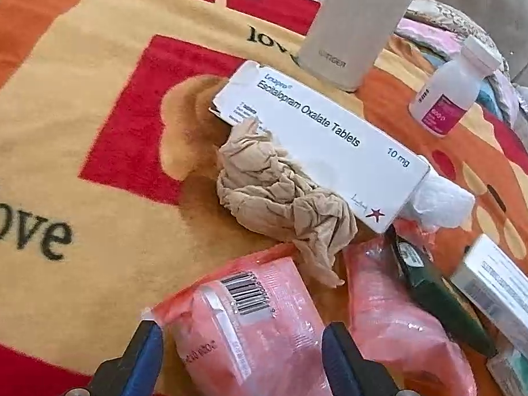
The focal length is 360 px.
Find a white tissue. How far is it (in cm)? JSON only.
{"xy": [443, 204], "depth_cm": 16.8}
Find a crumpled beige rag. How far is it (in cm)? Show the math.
Pixel: (281, 204)
Edges: (221, 146), (337, 255)
Span in the image = sqrt((337 - 221)^2 + (255 - 146)^2) = 159 px
Real span: about 7.2 cm
Depth = focal length * real span / span in the image = 360 * 7.2 / 159 = 16.3 cm
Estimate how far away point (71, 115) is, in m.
0.174
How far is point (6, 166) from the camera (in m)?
0.147
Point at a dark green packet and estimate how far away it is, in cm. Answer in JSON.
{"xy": [437, 296], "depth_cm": 15.0}
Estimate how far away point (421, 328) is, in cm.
14.1
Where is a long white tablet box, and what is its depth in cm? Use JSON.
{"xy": [322, 140], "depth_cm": 16.8}
